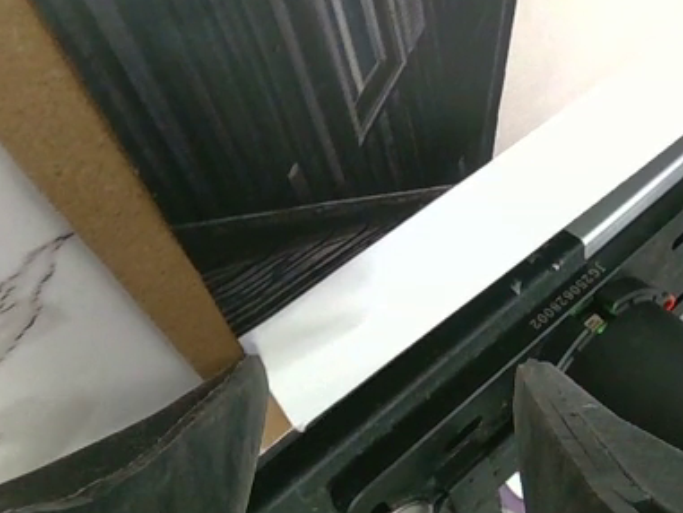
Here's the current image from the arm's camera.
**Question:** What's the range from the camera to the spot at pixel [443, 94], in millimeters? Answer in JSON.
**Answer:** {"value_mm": 144}

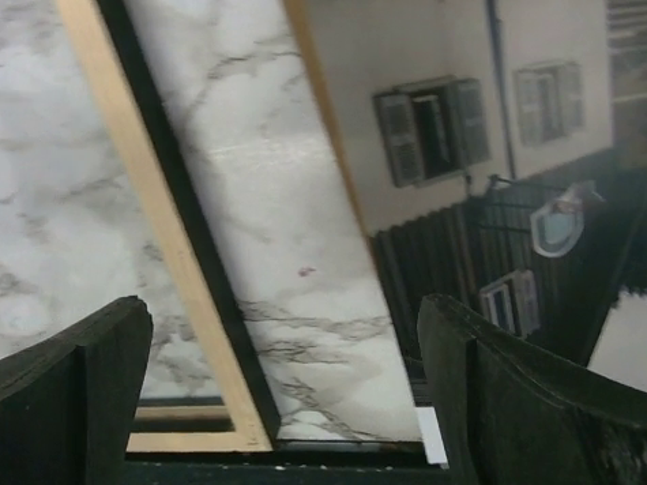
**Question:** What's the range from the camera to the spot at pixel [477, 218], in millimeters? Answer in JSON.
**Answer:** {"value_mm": 202}

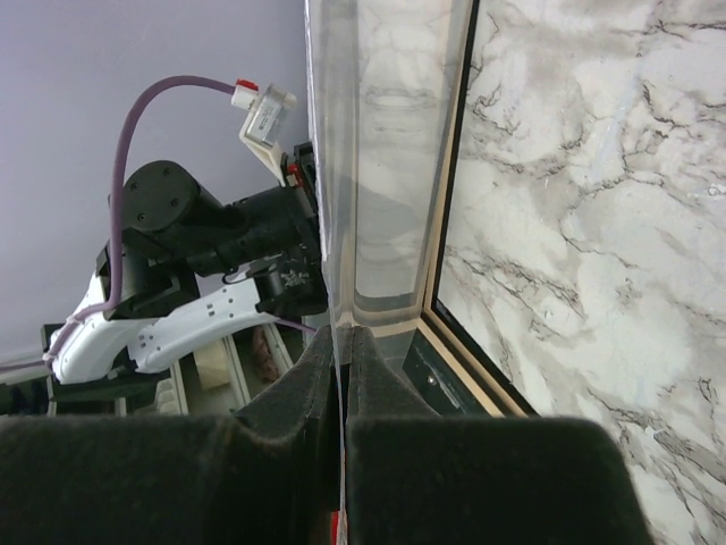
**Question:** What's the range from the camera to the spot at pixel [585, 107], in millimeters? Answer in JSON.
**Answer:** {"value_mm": 253}

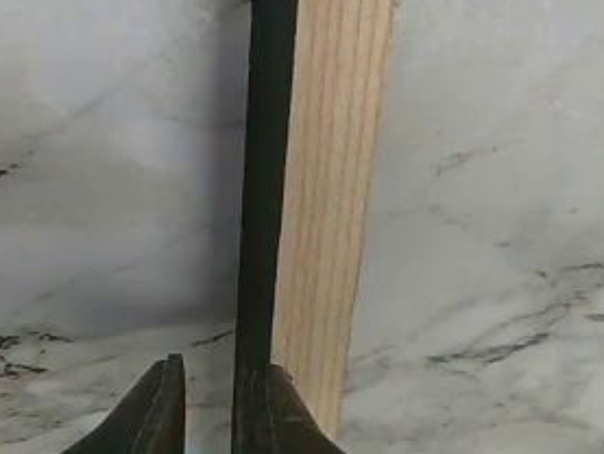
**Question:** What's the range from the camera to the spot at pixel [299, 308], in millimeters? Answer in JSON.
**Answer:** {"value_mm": 156}

